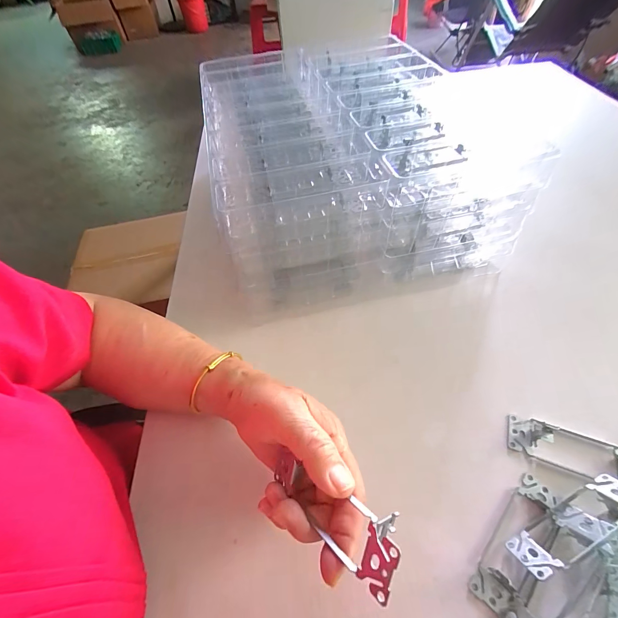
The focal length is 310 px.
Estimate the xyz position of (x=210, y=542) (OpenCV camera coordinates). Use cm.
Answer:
(-8.4, 19.9, 26.1)

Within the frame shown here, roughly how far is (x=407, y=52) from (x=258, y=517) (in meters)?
0.633

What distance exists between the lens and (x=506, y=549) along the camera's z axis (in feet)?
0.791

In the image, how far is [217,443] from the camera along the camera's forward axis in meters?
0.296

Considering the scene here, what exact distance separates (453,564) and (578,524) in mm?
103

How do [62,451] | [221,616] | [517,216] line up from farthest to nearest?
[517,216]
[221,616]
[62,451]

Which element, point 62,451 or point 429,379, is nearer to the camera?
point 62,451

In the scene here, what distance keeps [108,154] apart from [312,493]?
105.62 inches

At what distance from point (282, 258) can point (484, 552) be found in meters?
0.313

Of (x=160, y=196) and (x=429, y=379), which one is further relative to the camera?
(x=160, y=196)

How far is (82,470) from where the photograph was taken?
20.4 centimetres

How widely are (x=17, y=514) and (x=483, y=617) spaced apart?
0.307m

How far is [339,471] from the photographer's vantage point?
189 mm

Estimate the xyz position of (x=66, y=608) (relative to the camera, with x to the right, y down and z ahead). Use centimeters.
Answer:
(-13.0, 16.0, 16.4)

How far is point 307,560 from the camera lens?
0.832 feet

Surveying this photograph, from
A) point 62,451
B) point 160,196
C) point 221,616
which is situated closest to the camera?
point 62,451

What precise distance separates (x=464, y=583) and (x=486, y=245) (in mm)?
333

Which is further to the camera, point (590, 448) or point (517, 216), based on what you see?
point (517, 216)

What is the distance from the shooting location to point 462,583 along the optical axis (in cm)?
23.1

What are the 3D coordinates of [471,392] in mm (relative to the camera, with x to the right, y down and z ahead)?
(168, 87, 318)

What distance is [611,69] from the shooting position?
1524 mm

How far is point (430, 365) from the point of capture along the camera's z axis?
0.340m

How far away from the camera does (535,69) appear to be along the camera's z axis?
0.666m
